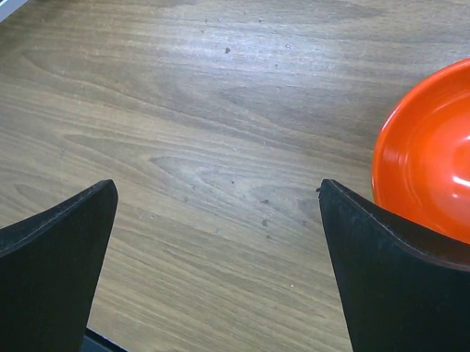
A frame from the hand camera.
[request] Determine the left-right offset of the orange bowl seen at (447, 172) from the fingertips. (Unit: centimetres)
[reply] 12.4 to the right
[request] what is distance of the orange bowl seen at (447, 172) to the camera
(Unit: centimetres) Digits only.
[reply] 19.6
